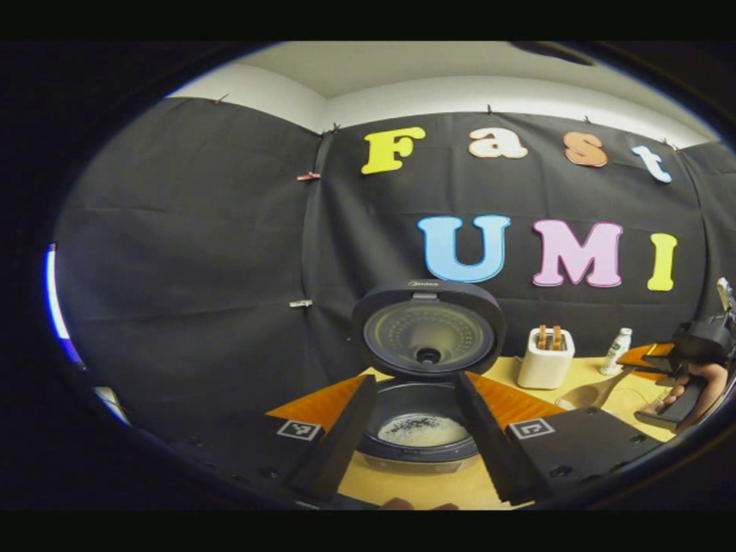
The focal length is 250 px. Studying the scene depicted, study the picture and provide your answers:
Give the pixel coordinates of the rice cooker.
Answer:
(426,448)

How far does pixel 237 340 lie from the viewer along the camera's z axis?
83.3 centimetres

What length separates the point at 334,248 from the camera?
1.11 metres

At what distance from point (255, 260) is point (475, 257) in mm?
853

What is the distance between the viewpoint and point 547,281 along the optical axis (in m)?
0.70

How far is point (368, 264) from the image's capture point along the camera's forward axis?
1006 millimetres

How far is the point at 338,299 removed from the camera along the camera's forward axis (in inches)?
44.37

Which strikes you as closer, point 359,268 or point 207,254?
point 207,254

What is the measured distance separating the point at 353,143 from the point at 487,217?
0.74 metres

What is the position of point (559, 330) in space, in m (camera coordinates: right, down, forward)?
(0.537, 0.180, 0.525)

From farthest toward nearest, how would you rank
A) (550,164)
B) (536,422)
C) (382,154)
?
(382,154)
(550,164)
(536,422)

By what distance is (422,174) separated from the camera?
877 millimetres

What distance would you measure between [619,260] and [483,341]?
74.0 cm

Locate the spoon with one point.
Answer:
(590, 394)

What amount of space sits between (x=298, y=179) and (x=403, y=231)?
595 mm

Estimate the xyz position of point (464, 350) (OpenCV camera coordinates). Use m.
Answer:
(0.160, 0.146, 0.373)

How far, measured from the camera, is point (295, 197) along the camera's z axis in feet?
3.48

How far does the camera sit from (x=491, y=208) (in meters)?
0.77

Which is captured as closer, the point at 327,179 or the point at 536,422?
the point at 536,422
